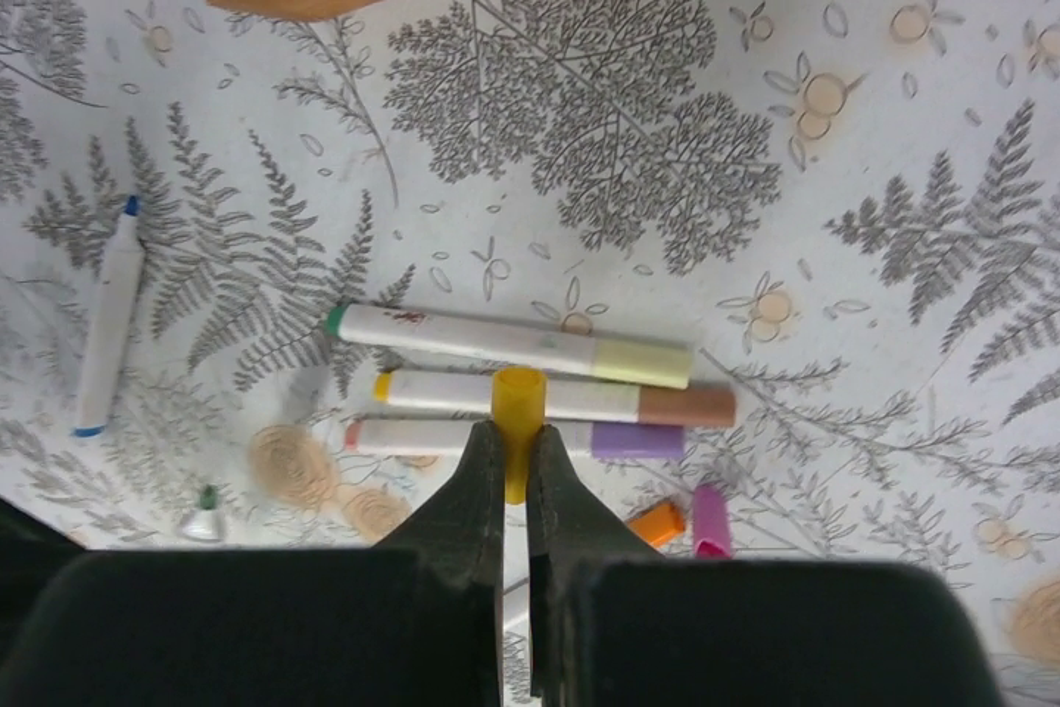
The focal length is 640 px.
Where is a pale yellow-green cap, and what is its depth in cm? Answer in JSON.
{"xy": [629, 361], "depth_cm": 20.7}
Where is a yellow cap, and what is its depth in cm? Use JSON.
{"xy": [520, 383], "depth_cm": 13.7}
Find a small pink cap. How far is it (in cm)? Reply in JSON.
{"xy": [711, 526], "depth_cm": 20.8}
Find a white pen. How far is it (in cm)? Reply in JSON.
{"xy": [125, 254], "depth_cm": 22.9}
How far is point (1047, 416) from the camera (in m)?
0.189
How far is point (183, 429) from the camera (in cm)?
26.6
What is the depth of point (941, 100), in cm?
16.4
